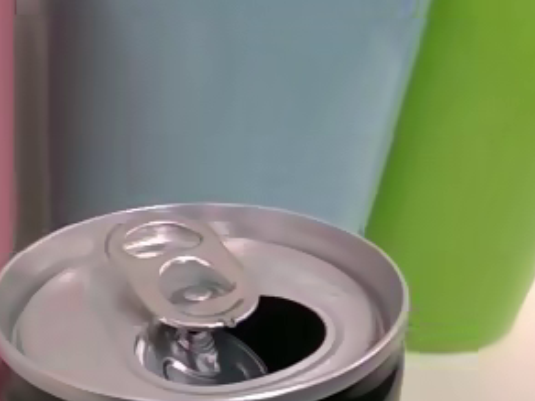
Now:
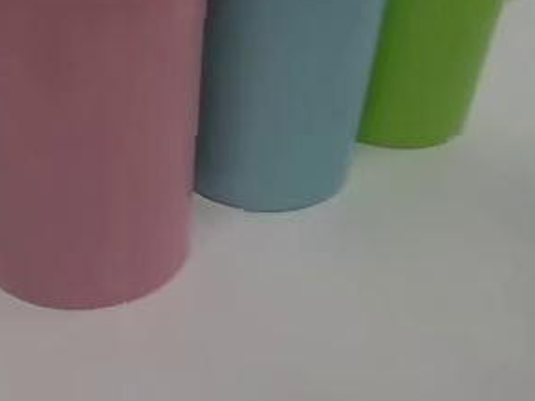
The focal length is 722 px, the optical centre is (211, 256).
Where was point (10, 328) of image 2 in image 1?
out of view
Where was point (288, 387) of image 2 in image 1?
out of view
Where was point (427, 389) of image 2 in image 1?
out of view
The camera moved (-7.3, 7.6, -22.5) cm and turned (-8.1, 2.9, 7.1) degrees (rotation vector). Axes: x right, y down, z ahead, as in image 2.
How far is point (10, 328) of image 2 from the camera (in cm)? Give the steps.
In image 1: out of view, so can't triangulate
Depth by eye ≈ 45.4 cm
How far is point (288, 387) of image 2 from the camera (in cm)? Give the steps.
In image 1: out of view, so can't triangulate
Depth by eye ≈ 42.0 cm
